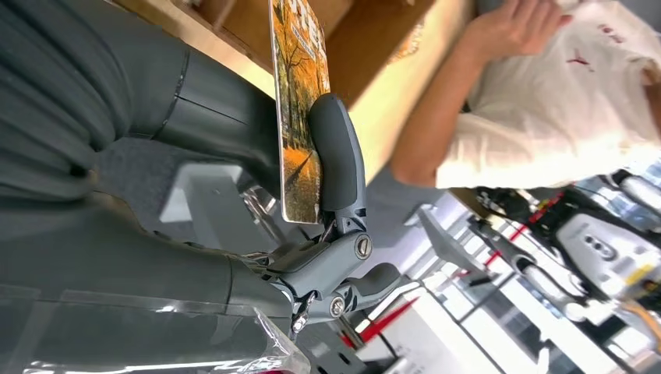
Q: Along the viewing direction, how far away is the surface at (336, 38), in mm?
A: It's 308 millimeters away.
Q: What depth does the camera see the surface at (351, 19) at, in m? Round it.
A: Roughly 0.30 meters from the viewpoint.
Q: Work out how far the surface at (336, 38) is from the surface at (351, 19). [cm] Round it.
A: Around 2 centimeters, point to point.
